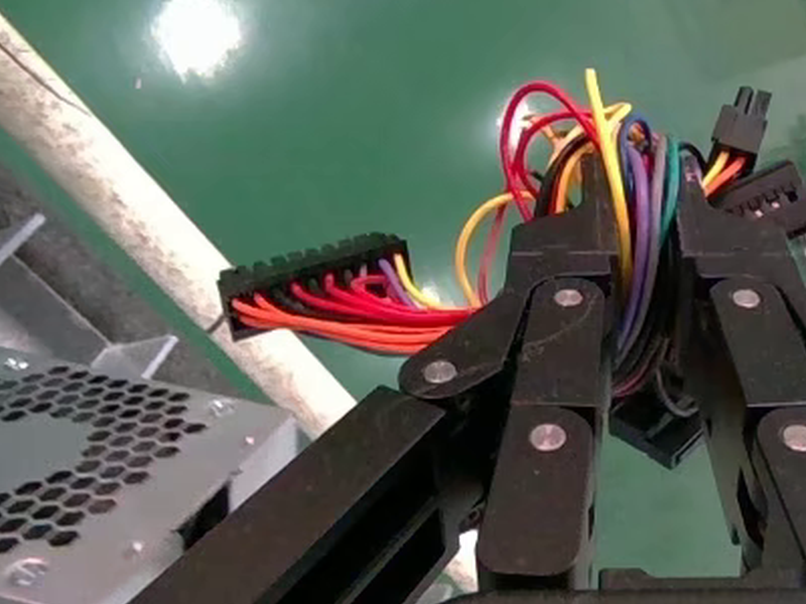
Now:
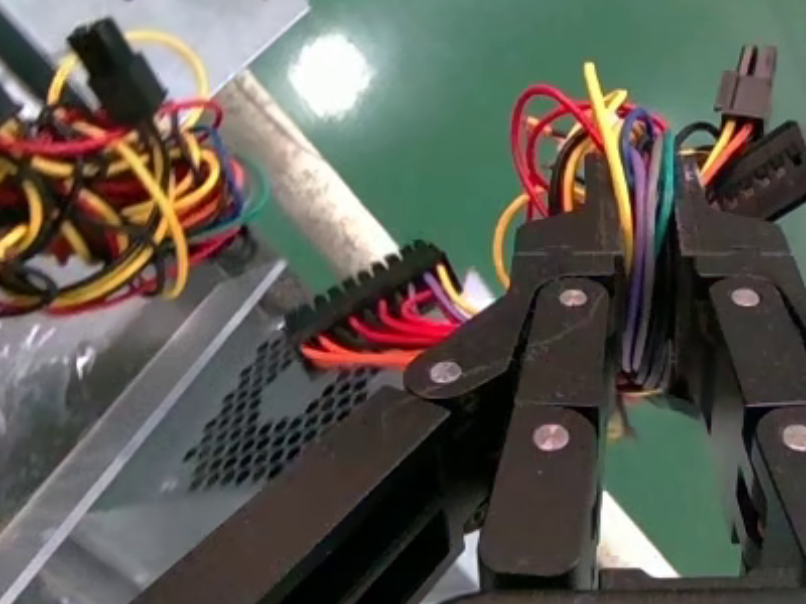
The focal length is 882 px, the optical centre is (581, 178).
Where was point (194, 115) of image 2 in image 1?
out of view
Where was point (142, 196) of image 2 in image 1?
out of view
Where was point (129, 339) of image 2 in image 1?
out of view
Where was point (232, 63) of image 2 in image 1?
out of view
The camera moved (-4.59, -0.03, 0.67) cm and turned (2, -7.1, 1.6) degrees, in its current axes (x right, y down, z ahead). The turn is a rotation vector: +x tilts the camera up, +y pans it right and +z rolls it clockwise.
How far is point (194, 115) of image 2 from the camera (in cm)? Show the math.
In image 1: out of view, so can't triangulate
Depth by eye ≈ 21.1 cm
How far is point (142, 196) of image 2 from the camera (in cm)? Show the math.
In image 1: out of view, so can't triangulate
Depth by eye ≈ 18.2 cm
